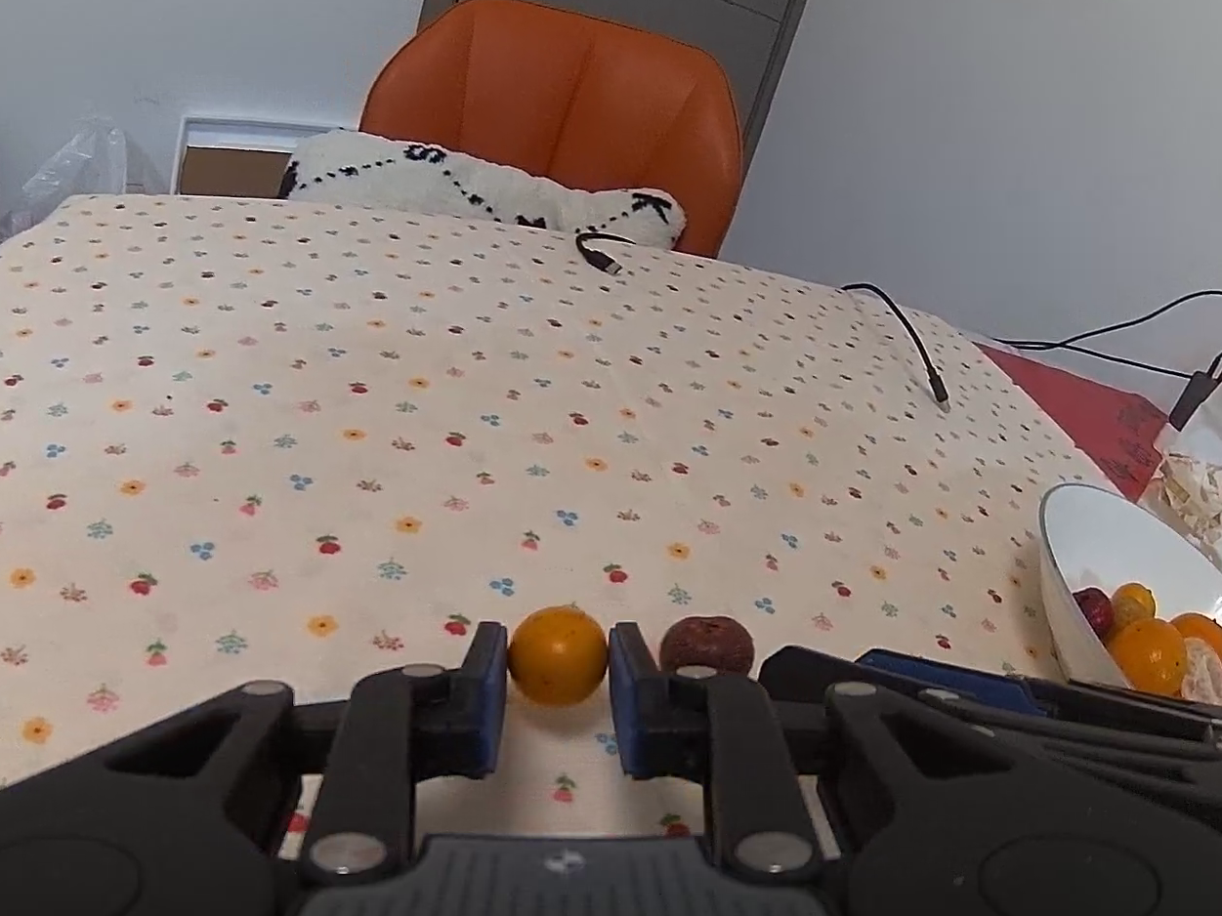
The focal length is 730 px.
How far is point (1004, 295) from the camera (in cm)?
101.0
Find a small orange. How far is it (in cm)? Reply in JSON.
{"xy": [556, 645], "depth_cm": 15.1}
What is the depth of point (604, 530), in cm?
24.2
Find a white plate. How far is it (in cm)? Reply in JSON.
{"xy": [1104, 540], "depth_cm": 29.5}
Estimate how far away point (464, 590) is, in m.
0.206
